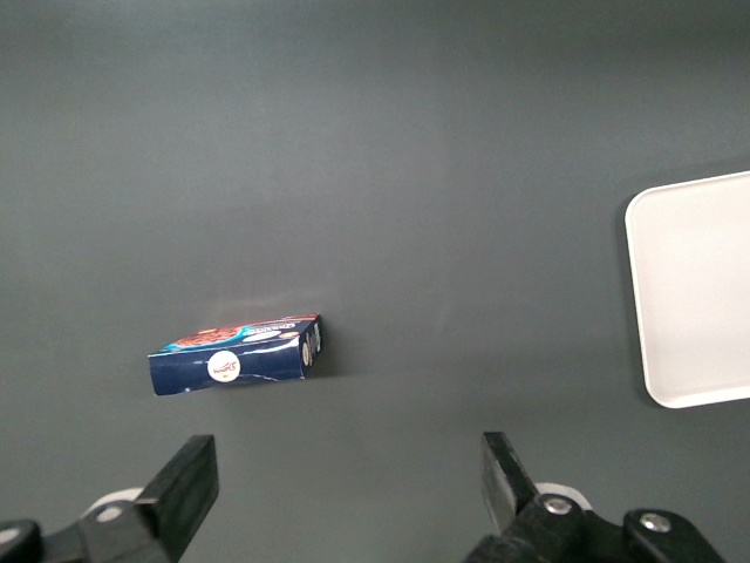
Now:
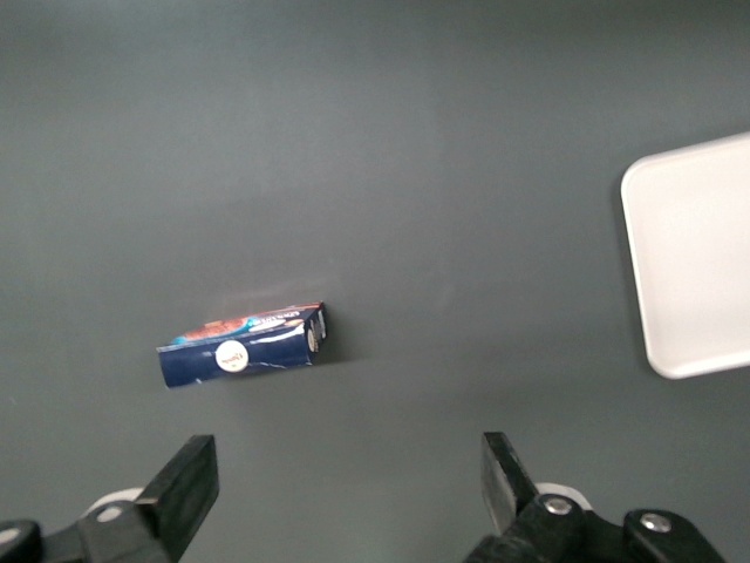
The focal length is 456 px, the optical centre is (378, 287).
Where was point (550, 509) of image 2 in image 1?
on the gripper
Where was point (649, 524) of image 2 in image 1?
on the gripper
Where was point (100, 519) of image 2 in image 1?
on the gripper
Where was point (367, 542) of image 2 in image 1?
out of view
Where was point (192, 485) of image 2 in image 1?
on the gripper
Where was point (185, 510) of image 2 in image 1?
on the gripper
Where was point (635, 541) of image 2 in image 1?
on the gripper
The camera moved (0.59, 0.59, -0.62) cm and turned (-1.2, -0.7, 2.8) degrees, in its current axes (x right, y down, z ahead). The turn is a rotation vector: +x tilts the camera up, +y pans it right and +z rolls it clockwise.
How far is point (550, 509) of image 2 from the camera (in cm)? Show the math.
Same point in image 1: it moves with the camera, so can't triangulate
Estimated depth: about 10.1 cm
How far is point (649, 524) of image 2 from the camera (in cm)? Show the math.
Same point in image 1: it moves with the camera, so can't triangulate
Estimated depth: about 9.3 cm
